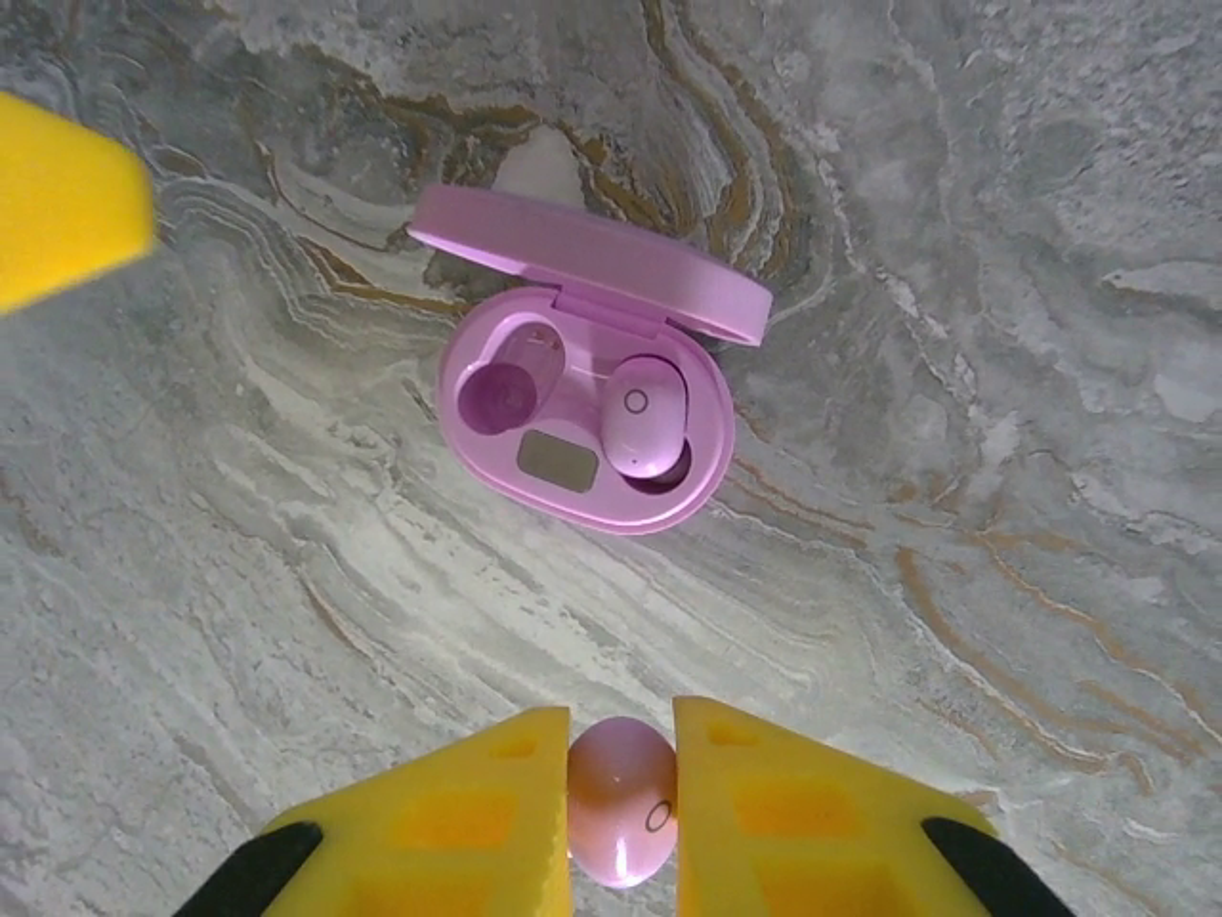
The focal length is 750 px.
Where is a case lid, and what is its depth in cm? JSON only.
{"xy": [617, 266], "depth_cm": 10.3}
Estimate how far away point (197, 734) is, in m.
0.190
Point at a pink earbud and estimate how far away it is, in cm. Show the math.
Location: (646, 392)
Opposite edges: (644, 358), (644, 478)
Apparent size = 478 - 358 = 120 px
Physical size ~ 2.1 cm
Depth = focal length * physical size / apparent size = 750 * 2.1 / 120 = 13.1 cm
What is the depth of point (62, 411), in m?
0.195
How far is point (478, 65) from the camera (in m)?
0.159
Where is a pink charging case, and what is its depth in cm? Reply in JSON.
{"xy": [531, 362], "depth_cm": 14.2}
